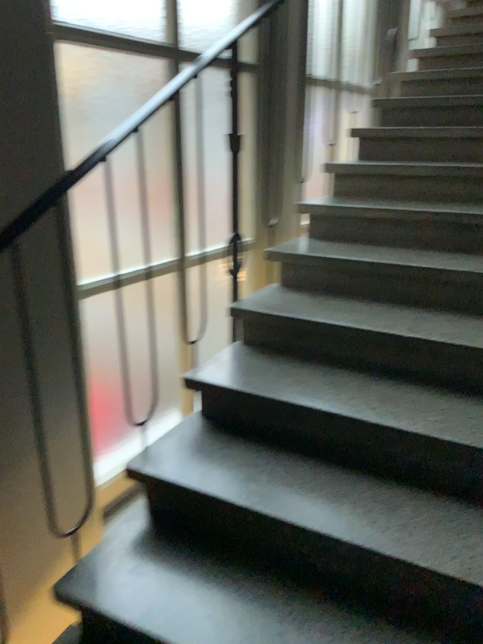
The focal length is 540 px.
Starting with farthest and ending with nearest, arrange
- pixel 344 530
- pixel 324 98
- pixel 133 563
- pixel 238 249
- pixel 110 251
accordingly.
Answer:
pixel 324 98, pixel 238 249, pixel 110 251, pixel 133 563, pixel 344 530

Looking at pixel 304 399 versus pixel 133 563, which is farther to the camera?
pixel 304 399

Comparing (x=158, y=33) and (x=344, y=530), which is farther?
(x=158, y=33)

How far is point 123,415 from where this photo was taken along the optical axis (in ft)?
8.20

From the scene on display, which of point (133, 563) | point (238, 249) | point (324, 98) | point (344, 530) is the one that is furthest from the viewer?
point (324, 98)

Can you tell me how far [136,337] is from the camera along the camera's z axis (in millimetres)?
2469

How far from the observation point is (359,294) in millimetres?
2057

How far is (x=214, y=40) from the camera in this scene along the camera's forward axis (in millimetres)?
2357

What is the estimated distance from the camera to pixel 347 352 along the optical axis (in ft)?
5.95

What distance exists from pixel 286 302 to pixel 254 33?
4.56 ft

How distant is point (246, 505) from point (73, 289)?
0.91 meters

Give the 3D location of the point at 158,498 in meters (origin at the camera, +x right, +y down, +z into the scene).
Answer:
(-0.23, 0.51, 1.51)

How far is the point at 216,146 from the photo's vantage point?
270 cm

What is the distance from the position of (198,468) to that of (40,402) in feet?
1.75

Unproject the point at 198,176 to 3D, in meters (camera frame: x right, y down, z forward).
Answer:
(-0.20, -0.65, 2.52)

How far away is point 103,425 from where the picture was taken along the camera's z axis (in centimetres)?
240

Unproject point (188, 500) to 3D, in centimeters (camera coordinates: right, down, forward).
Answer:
(-14, 50, 145)

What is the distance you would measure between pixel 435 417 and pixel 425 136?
1740 mm

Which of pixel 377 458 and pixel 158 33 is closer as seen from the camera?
pixel 377 458

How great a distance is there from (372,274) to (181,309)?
2.99ft

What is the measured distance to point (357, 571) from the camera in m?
1.29

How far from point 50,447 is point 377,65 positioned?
114 inches

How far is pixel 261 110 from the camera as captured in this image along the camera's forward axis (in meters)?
2.40
